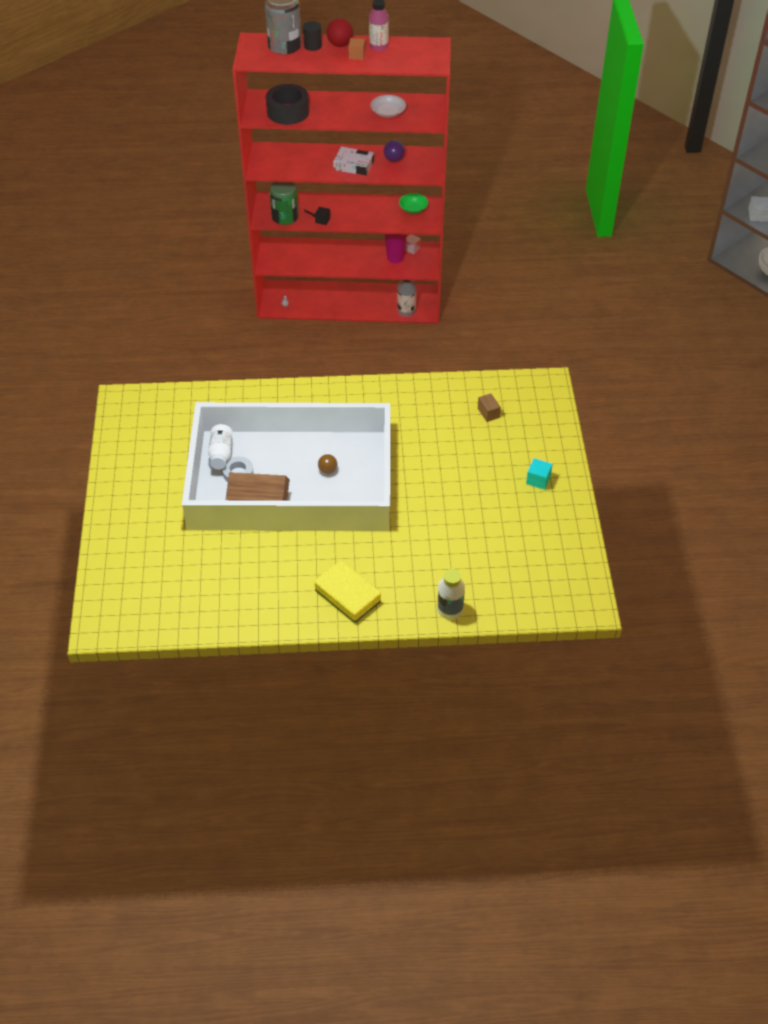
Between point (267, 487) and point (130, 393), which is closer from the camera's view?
point (267, 487)

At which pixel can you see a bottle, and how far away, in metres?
(451, 595), 2.288 metres

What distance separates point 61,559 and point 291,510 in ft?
3.505

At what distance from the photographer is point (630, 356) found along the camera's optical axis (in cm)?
374.0

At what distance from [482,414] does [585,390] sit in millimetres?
1069

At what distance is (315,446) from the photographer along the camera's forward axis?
102.47 inches

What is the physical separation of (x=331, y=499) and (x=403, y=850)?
0.800m

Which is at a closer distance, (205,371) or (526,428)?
(526,428)

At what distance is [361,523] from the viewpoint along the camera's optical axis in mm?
2453

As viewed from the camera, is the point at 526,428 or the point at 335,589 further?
the point at 526,428

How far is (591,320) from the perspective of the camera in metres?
3.835

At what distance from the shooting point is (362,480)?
8.355 feet

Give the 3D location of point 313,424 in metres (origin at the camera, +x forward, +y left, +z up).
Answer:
(2.610, 0.140, 0.173)

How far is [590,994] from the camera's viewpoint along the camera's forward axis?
8.510 feet

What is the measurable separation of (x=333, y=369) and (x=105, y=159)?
1.248 metres

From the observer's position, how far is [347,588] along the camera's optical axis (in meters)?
2.350

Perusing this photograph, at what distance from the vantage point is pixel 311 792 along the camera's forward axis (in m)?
2.872

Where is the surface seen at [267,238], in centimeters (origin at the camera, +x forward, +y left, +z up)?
(381.0, 33.7, 79.0)
